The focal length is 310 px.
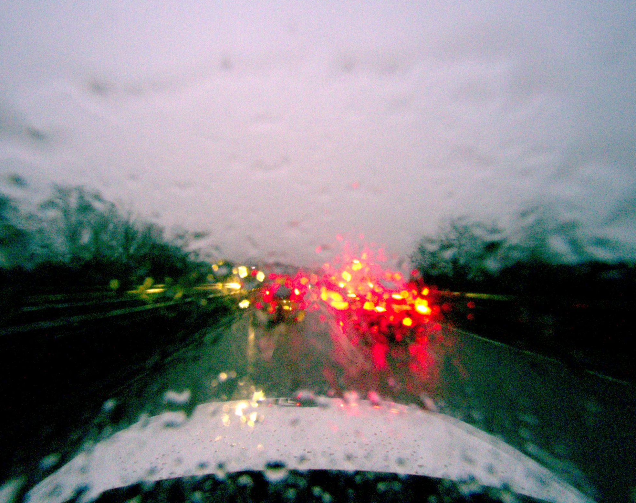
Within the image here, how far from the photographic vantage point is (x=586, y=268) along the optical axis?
37.9 feet

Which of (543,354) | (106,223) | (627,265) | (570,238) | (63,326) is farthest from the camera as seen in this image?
(106,223)

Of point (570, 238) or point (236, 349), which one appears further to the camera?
point (570, 238)

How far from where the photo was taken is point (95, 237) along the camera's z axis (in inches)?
1569

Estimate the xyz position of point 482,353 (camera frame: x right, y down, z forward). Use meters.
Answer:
(3.45, 2.14, 6.81)

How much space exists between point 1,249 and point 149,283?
64.0 ft

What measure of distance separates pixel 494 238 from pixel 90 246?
153 ft

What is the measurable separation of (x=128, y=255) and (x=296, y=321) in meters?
42.2

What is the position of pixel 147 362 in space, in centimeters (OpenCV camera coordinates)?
(-323, 205, 548)

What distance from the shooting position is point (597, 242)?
51.8 feet

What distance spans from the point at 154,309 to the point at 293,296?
459cm

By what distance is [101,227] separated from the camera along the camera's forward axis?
133 ft

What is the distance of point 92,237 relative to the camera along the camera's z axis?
39261 mm

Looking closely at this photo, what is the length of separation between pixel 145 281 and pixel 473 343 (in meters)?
32.9

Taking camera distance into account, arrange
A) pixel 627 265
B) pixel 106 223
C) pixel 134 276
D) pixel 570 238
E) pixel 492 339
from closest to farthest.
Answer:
pixel 492 339
pixel 627 265
pixel 570 238
pixel 134 276
pixel 106 223

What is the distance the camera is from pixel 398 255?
30.1ft

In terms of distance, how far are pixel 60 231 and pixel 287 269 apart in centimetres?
4043

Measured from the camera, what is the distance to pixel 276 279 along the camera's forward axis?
11.2m

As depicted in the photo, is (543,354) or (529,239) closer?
(543,354)

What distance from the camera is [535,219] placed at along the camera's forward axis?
1767cm

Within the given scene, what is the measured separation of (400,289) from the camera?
9088mm

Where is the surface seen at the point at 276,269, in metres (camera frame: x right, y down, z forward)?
(-1.52, 0.64, 11.13)

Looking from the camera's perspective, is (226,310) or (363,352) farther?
(226,310)
